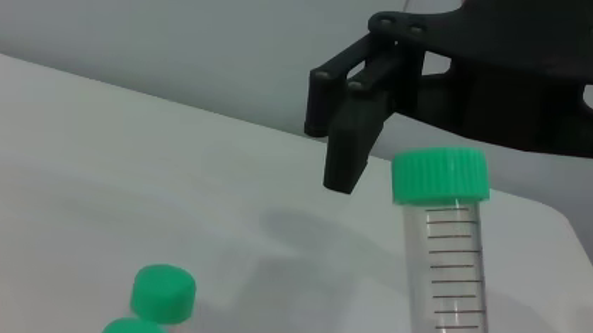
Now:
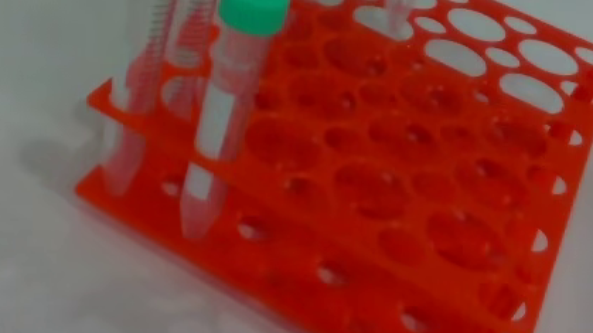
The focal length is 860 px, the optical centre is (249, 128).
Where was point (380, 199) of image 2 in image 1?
out of view
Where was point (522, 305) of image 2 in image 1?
out of view
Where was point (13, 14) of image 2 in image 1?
out of view
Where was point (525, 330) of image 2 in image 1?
out of view
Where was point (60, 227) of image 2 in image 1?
out of view
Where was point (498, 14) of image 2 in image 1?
out of view
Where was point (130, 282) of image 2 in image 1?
out of view
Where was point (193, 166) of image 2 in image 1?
out of view
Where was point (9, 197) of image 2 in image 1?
out of view
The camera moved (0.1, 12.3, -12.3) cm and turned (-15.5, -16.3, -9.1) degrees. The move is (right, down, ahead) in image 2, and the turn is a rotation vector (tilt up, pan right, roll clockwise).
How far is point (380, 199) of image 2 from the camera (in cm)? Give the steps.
Match in image 1: out of view, so can't triangulate
Depth by eye ≈ 31.4 cm
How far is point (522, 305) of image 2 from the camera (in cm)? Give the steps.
Match in image 1: out of view, so can't triangulate
Depth by eye ≈ 29.4 cm
